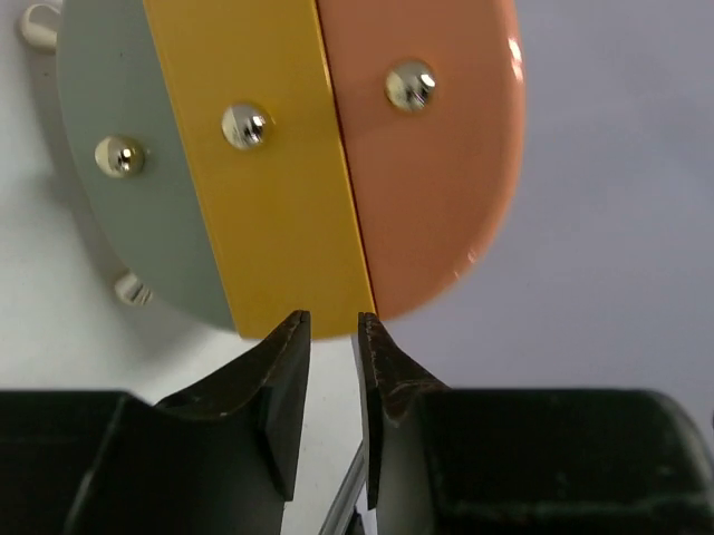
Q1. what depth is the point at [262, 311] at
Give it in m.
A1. The camera is 0.234m from the point at [262, 311].

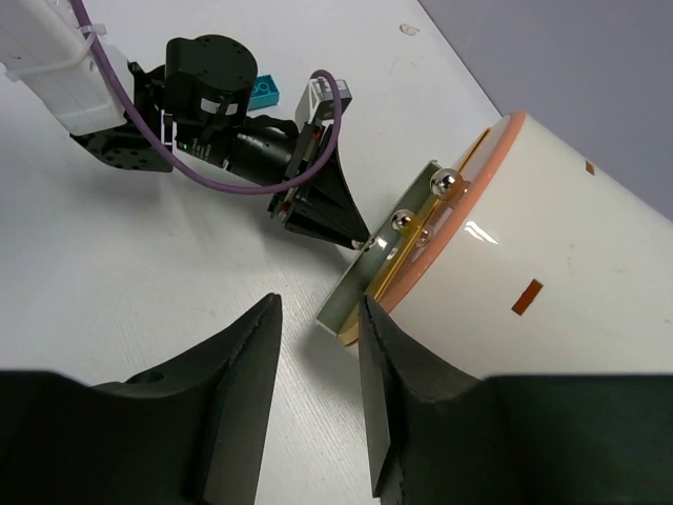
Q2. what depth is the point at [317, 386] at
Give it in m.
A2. The camera is 0.427m from the point at [317, 386].

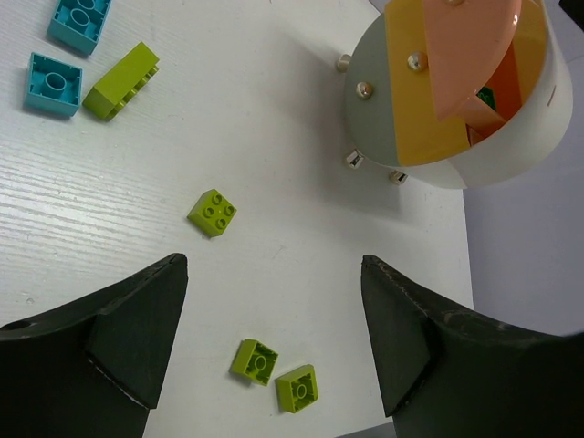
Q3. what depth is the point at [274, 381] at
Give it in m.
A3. The camera is 0.366m from the point at [274, 381].

